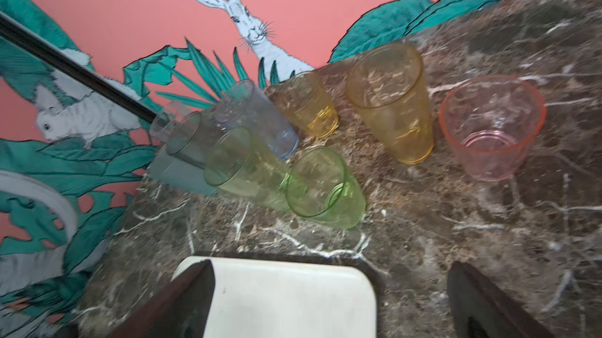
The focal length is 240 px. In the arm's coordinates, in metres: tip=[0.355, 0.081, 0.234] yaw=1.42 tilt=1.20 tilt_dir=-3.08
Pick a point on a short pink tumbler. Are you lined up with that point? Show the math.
Short pink tumbler: at (491, 128)
Going straight down, the gripper lands at: (432, 319)
Gap right in the picture ~ 0.120 m
Gap up in the picture ~ 0.183 m
Picture right, in the arm's axes = (cos(yaw), sin(yaw)) = (cos(1.42), sin(1.42)) = (0.150, 0.989)
Picture up, in the arm's axes = (-sin(yaw), cos(yaw)) = (-0.989, 0.150)
Move = gap right * picture right + gap up * picture up = 0.120 * (0.150, 0.989) + 0.183 * (-0.989, 0.150) = (-0.163, 0.146) m
Goal = tip + move = (0.355, 0.081) + (-0.163, 0.146) = (0.192, 0.227) m
Length of the move = sqrt((-0.163)**2 + 0.146**2) = 0.219 m
Lined up (within 0.02 m)? 0.219 >= 0.02, so no
